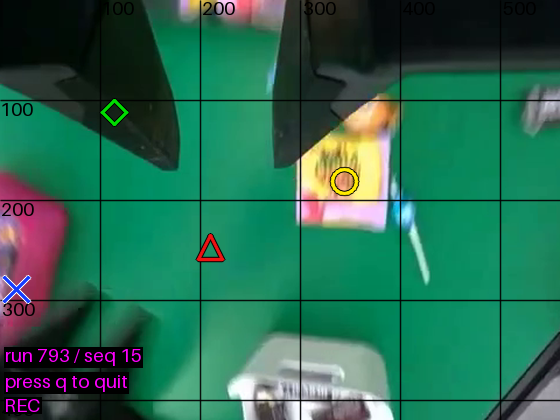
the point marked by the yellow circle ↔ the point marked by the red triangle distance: 15.3 cm.
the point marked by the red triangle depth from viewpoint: 38.6 cm.
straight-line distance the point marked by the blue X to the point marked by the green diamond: 43.4 cm.
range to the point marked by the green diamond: 7.2 cm.
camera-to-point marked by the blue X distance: 40.4 cm.
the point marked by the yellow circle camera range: 32.6 cm.
